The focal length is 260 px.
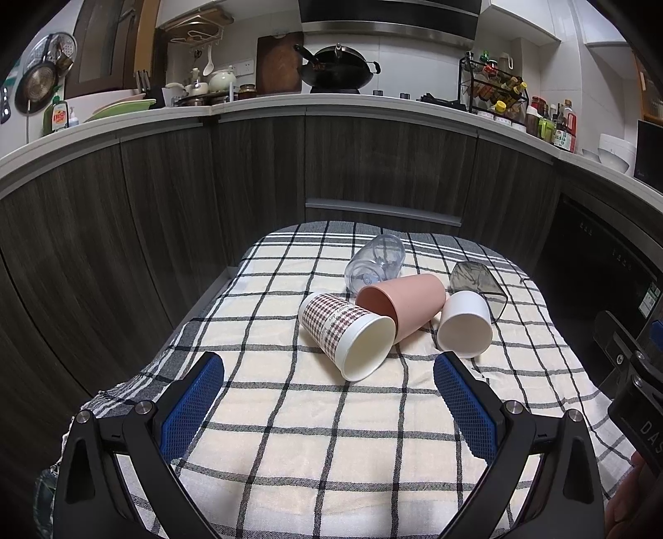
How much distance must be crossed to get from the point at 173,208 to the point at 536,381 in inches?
39.40

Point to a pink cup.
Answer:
[402,305]

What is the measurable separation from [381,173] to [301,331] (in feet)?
2.298

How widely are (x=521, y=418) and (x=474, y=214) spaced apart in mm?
954

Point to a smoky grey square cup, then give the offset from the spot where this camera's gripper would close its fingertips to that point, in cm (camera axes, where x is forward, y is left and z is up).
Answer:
(481, 286), offset (17.8, -21.2, 2.8)

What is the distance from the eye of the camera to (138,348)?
0.611m

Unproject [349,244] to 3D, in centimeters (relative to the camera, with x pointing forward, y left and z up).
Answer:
(51.1, -4.1, 7.5)

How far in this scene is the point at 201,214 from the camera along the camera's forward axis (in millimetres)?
878

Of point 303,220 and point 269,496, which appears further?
point 303,220

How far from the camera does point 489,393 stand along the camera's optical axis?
0.071 metres

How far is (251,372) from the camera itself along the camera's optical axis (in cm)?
25.4

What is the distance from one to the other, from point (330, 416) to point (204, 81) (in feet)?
5.465

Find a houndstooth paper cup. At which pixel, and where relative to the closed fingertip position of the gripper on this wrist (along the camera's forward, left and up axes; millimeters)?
(346, 334), offset (97, -16, -13)

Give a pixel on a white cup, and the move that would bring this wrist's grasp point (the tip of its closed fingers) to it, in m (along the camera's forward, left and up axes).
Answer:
[464, 328], offset (0.128, -0.155, -0.018)

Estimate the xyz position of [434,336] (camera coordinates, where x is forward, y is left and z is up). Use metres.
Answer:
(0.308, -0.139, -0.072)

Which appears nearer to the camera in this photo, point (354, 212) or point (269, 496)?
point (269, 496)

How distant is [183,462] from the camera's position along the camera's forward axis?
0.157m

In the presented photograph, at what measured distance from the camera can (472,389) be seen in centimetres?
7.5

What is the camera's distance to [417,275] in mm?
313

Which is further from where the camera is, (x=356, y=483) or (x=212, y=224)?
(x=212, y=224)

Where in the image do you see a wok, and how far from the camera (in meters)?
[338, 69], 0.743 meters

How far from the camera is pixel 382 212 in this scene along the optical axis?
2.913ft

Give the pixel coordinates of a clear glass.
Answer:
[375,263]
